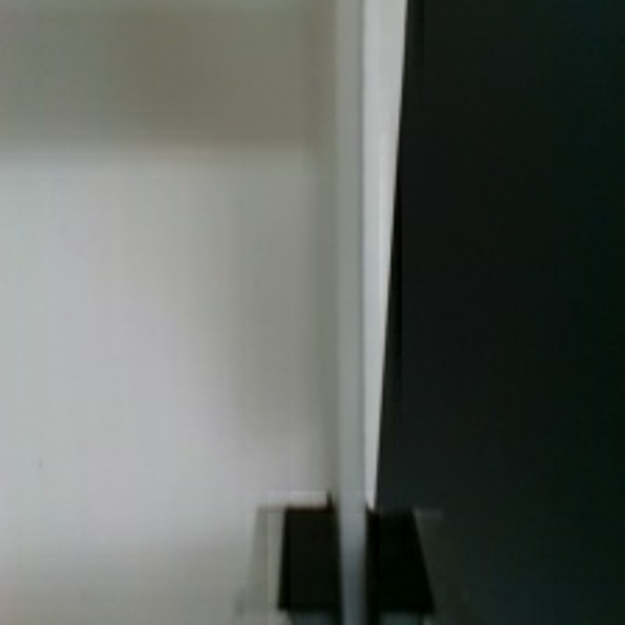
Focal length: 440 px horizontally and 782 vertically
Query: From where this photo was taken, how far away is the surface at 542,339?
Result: 8.0 inches
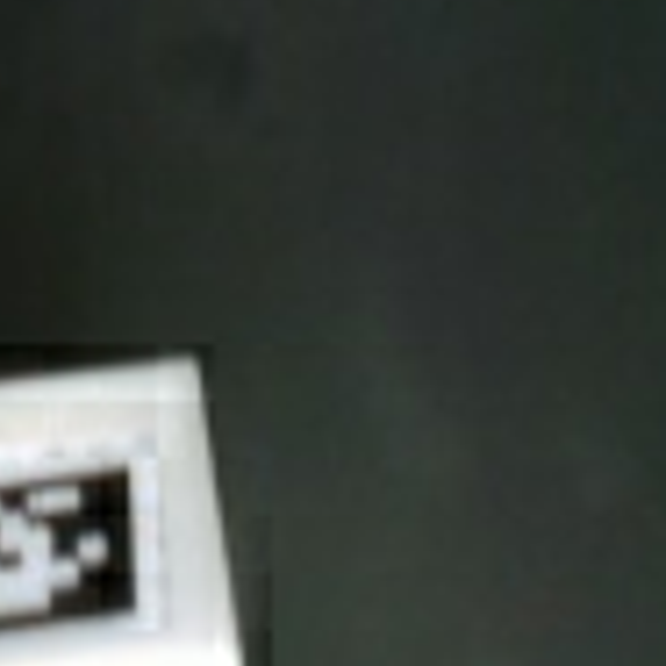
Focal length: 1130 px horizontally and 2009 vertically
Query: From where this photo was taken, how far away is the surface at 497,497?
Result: 7.5 inches
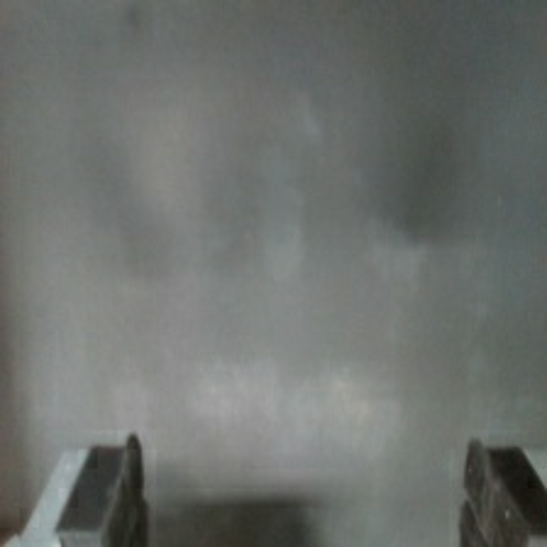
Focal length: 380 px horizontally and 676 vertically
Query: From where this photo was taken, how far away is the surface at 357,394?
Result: 4.7 inches
